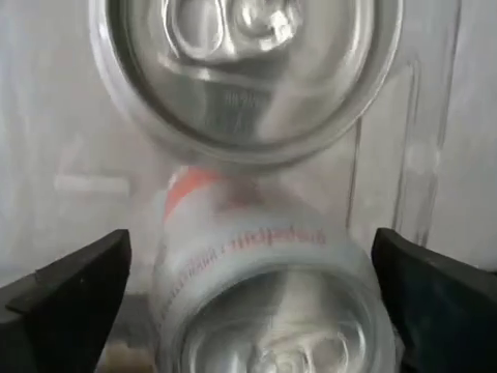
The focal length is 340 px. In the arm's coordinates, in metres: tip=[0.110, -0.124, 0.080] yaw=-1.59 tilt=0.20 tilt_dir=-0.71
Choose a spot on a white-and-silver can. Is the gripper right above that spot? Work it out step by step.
White-and-silver can: pixel (266, 306)
Going straight down, the gripper lands at: (255, 247)
Offset right in the picture ≈ -0.003 m
Offset up in the picture ≈ -0.007 m
Picture right, in the arm's axes = (cos(yaw), sin(yaw)) = (cos(-1.59), sin(-1.59)) = (-0.019, -1.000)
Picture up, in the arm's axes = (-sin(yaw), cos(yaw)) = (1.000, -0.019)
Move = offset right × picture right + offset up × picture up = -0.003 × (-0.019, -1.000) + (-0.007) × (1.000, -0.019) = (-0.007, 0.003) m
Target = tip + move = (0.110, -0.124) + (-0.007, 0.003) = (0.103, -0.121) m
Length of the move = √((-0.007)² + 0.003²) = 0.008 m
Lined up (within 0.02 m)? 0.008 < 0.02, so yes
